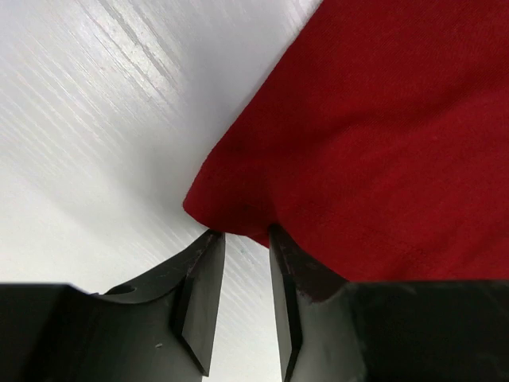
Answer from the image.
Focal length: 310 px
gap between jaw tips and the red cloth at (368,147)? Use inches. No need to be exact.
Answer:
3 inches
